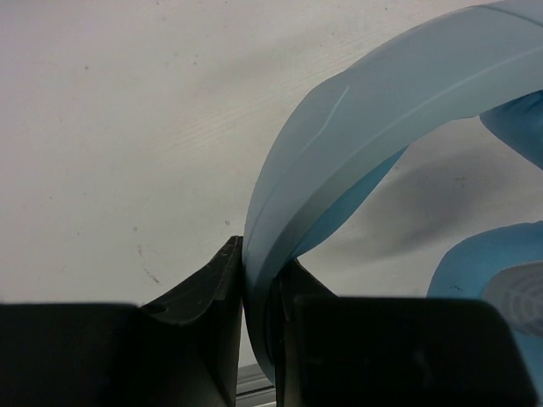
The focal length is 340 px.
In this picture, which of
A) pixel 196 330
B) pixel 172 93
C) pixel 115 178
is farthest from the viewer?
pixel 115 178

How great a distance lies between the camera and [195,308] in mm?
73

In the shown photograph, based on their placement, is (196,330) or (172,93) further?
(172,93)

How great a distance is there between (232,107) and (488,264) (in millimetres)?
224

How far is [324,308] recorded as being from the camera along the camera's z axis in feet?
0.109

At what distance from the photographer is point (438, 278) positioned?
0.193 meters

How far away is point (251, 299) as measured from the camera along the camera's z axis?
108 mm

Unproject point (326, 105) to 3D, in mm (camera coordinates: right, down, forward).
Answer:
(15, -26, 92)

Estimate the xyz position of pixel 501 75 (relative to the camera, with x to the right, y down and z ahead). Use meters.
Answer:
(0.047, -0.027, 0.070)

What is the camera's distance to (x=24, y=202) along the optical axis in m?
0.340

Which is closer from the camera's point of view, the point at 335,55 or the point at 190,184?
the point at 335,55

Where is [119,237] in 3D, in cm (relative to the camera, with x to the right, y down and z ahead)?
(-15.0, 3.4, 33.5)

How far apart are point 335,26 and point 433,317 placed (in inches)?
11.50

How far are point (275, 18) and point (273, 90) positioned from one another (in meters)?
0.057

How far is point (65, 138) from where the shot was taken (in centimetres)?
32.2

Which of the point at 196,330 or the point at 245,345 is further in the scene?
the point at 245,345

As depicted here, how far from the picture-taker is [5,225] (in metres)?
0.347

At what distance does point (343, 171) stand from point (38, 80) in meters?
0.347

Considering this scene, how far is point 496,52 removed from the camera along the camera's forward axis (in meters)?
0.072

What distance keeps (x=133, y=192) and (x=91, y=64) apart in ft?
0.391

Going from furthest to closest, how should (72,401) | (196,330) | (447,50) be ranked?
(447,50) → (196,330) → (72,401)

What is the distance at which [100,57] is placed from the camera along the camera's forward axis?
304 mm

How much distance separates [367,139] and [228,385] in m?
0.073
